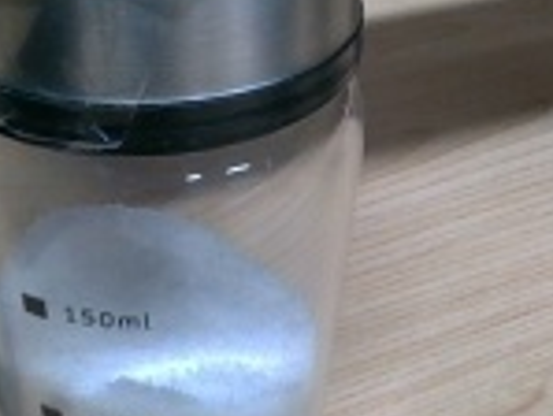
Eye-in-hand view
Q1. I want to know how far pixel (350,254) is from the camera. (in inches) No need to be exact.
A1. 5 inches

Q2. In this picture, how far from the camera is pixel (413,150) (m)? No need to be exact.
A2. 0.14 meters

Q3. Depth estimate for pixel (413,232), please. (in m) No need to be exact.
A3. 0.13 meters

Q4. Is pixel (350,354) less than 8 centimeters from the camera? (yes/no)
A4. no

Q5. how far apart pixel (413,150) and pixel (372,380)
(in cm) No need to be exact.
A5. 5 centimeters

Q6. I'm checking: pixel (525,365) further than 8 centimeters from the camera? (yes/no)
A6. yes

